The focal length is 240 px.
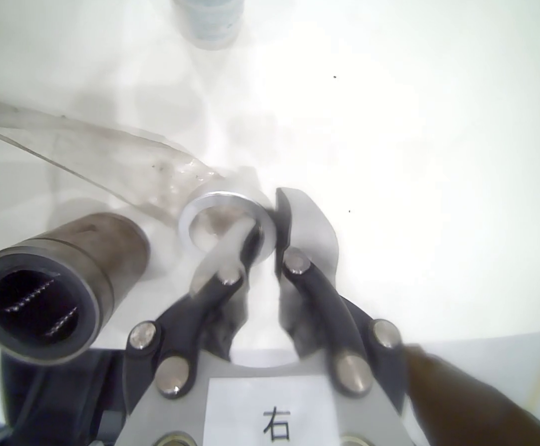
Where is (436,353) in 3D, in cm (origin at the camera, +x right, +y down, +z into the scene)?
(16.8, 13.3, 23.9)

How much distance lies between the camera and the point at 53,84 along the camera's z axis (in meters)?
0.126

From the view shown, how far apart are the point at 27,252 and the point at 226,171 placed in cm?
10.5

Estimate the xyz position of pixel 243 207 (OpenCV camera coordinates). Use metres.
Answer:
(-0.016, -0.008, 0.137)

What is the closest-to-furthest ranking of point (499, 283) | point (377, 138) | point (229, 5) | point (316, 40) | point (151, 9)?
point (229, 5), point (151, 9), point (316, 40), point (377, 138), point (499, 283)

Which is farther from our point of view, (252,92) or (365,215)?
(365,215)

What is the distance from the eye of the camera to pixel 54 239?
0.104 metres

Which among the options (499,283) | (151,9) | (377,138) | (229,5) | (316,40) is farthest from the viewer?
(499,283)

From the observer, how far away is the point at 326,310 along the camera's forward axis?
0.073 meters

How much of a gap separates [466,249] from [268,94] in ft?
0.719

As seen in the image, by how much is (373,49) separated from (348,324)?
0.177 metres

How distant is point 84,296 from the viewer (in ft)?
0.313

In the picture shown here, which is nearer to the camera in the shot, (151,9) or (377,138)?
(151,9)

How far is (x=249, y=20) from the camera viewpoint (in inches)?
5.42

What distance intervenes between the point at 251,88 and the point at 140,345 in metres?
0.146

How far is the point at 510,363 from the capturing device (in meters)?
0.275

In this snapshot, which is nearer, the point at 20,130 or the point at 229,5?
the point at 229,5

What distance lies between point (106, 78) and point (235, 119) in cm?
7.7

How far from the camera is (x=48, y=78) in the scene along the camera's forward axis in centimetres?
12.5

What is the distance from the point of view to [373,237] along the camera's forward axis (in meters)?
0.191

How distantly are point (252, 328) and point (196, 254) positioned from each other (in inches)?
2.99

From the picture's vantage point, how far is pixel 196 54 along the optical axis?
0.137 metres

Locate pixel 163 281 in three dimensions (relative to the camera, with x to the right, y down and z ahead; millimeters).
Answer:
(-74, 41, 167)
